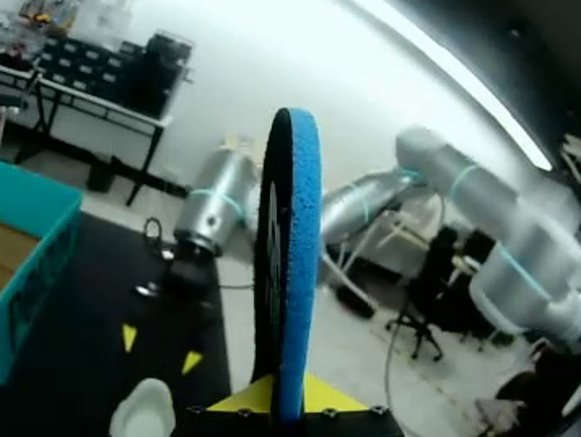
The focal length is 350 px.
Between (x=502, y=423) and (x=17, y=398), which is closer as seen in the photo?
(x=17, y=398)

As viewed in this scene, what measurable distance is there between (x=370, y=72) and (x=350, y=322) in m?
2.308

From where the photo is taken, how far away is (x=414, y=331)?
3141 millimetres

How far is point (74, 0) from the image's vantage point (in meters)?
2.190

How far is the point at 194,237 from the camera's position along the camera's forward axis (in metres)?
0.518

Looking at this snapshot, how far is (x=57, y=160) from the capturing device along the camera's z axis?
8.588 feet

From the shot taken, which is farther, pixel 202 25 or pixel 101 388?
pixel 202 25

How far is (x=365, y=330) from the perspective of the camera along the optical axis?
106.76 inches

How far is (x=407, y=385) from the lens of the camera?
7.365 feet

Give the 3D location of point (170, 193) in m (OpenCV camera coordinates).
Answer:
(-1.143, -0.251, 3.133)

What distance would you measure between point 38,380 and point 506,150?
4759 mm

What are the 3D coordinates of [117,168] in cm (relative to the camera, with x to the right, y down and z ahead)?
(-157.8, -47.9, 286.1)

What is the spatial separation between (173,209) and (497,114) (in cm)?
359.1

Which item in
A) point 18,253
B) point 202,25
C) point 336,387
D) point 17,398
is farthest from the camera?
point 202,25

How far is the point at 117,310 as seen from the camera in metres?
0.616

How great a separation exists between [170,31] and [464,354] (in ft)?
14.390

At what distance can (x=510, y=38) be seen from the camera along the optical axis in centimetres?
274.6
